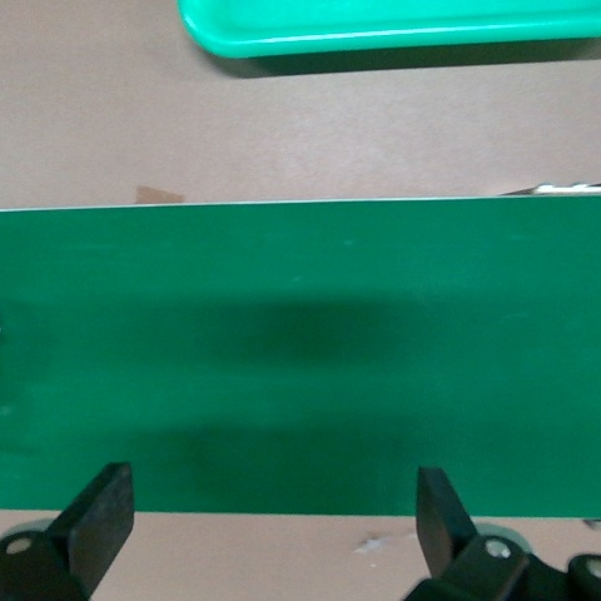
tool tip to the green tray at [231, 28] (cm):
23
